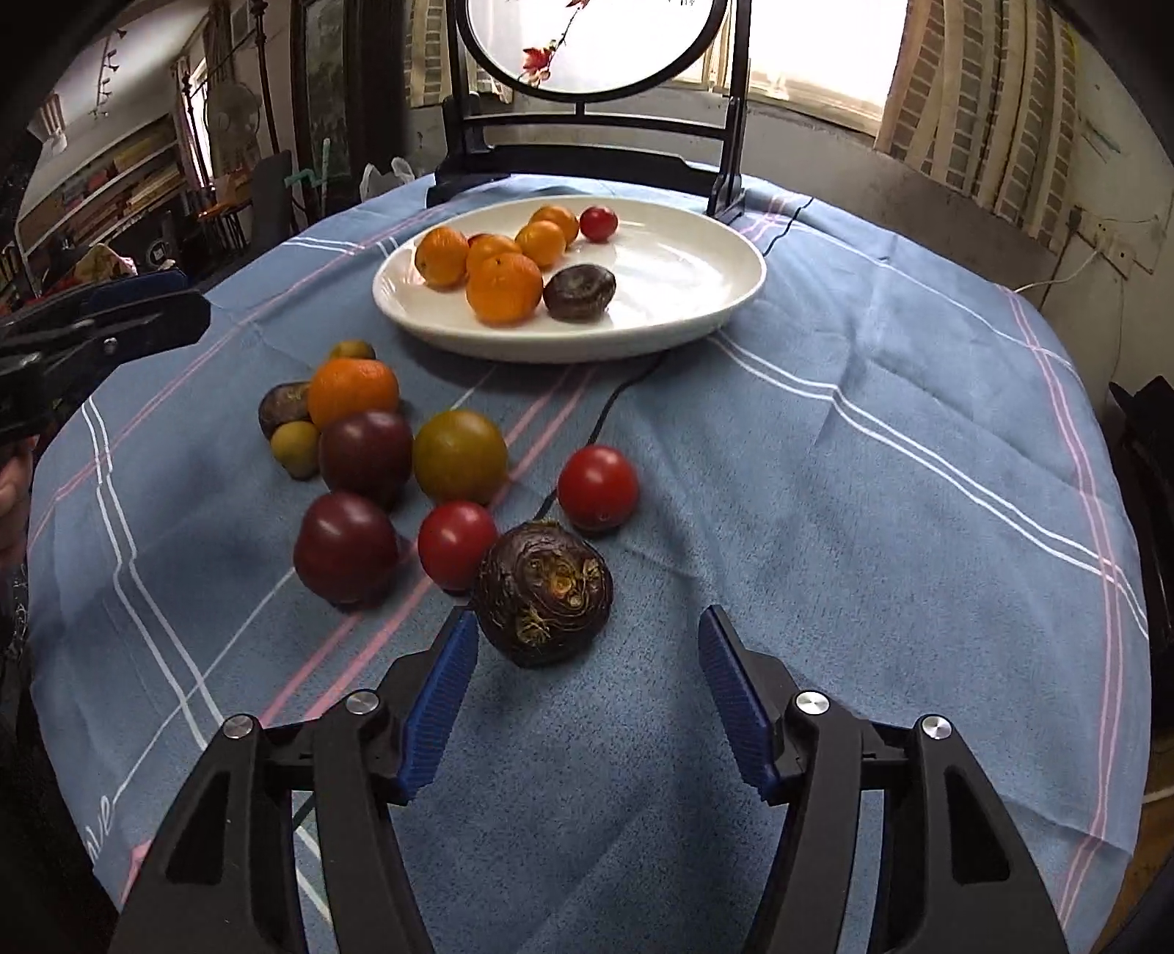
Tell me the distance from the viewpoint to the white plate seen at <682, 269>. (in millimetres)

It's about 288mm away.

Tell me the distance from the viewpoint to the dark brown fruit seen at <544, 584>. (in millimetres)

It's about 128mm away.

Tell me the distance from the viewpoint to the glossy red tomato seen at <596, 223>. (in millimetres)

It's about 311mm away.

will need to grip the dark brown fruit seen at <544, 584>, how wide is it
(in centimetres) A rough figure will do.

Maybe 4cm.

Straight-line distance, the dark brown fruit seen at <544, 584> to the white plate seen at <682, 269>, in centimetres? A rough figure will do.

Roughly 26cm in a straight line.

